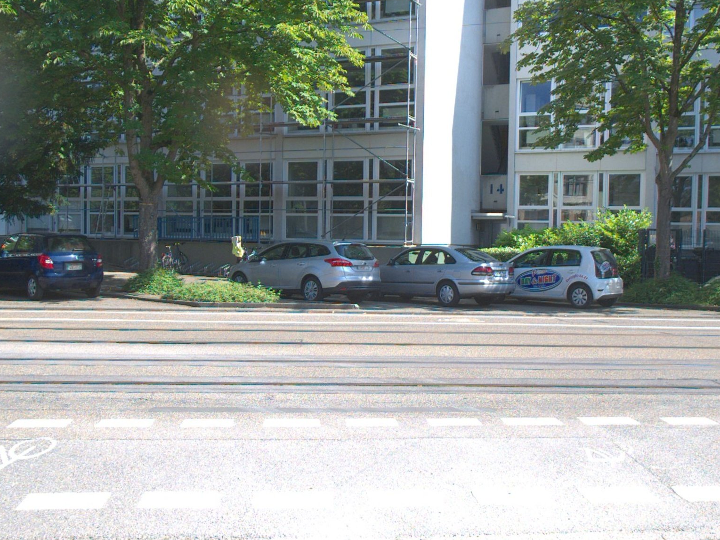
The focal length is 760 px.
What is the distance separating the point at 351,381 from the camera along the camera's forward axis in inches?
328

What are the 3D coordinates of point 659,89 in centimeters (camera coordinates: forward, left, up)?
(2085, -824, 474)

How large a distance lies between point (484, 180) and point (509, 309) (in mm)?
15829

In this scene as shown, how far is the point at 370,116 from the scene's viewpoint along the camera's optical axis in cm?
2697

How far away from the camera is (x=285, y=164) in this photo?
28318 mm

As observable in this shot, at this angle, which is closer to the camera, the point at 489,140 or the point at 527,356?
the point at 527,356

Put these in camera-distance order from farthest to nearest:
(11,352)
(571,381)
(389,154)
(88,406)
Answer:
(389,154) > (11,352) > (571,381) > (88,406)

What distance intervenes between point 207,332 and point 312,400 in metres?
5.37

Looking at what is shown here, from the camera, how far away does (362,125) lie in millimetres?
26849

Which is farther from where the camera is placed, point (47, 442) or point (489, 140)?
point (489, 140)

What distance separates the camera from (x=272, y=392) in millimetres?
7781

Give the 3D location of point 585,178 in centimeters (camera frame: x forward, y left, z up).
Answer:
(3472, -1032, 398)

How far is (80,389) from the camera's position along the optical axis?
25.4 feet

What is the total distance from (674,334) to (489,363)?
16.8 feet

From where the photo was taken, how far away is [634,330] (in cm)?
1372

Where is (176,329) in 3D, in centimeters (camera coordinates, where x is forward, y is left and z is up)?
(1268, 305, -95)

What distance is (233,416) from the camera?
692 centimetres

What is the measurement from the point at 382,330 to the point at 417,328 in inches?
30.2

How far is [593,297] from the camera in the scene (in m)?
18.1

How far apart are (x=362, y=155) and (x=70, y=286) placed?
12.4 metres

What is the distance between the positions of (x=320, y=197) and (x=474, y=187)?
8.05 meters

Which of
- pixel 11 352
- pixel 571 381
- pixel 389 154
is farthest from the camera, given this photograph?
pixel 389 154

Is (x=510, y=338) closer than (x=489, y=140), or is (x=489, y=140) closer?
(x=510, y=338)
